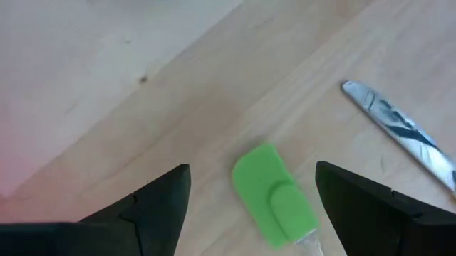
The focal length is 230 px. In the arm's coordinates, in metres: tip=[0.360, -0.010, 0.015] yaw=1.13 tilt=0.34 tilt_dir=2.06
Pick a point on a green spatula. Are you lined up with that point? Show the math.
Green spatula: pixel (273, 197)
Where the gripper would land: (242, 162)
Gap right in the image ≈ 0.019 m
Gap up in the image ≈ -0.021 m
Image right, in the arm's axes = (cos(yaw), sin(yaw)) = (cos(1.13), sin(1.13)) = (0.427, 0.904)
Image up, in the arm's axes = (-sin(yaw), cos(yaw)) = (-0.904, 0.427)
Move = gap right × image right + gap up × image up = 0.019 × (0.427, 0.904) + (-0.021) × (-0.904, 0.427) = (0.027, 0.008) m
Goal = tip + move = (0.360, -0.010) + (0.027, 0.008) = (0.387, -0.002) m
Length of the move = √(0.027² + 0.008²) = 0.028 m
Lined up (within 0.02 m)? 0.028 ≥ 0.02, so no
